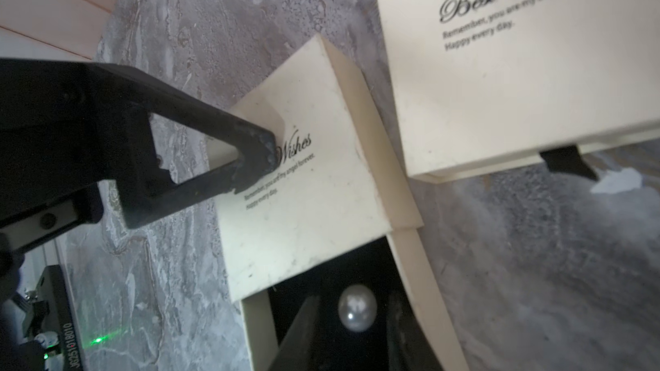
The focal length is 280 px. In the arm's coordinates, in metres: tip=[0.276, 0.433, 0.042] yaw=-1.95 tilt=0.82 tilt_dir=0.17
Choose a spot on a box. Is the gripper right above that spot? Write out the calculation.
Box: at (568, 30)
Where the gripper would land: (389, 294)
Error right in the image ~ 0.067 m
Error up in the image ~ 0.073 m
Image right, in the arm's axes = (cos(yaw), sin(yaw)) = (cos(-1.95), sin(-1.95)) = (-0.370, -0.929)
Image up, in the arm's axes = (-sin(yaw), cos(yaw)) = (0.929, -0.370)
Move = error right * image right + error up * image up = 0.067 * (-0.370, -0.929) + 0.073 * (0.929, -0.370) = (0.043, -0.089) m
Target = tip + move = (0.276, 0.433) + (0.043, -0.089) = (0.319, 0.344) m
Length of the move = sqrt(0.043**2 + (-0.089)**2) = 0.099 m
Lined up (within 0.02 m)? 0.099 >= 0.02, so no
